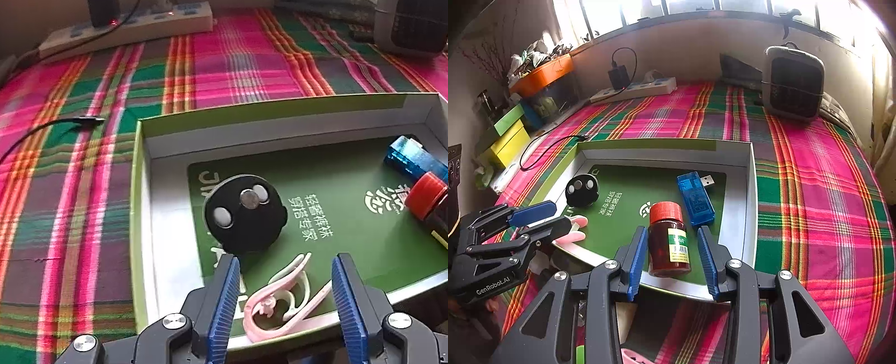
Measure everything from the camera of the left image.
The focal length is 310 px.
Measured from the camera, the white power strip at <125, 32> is 366 mm away.
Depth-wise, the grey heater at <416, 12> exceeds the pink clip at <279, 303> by 158 mm.
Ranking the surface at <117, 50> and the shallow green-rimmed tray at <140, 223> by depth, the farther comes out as the surface at <117, 50>.
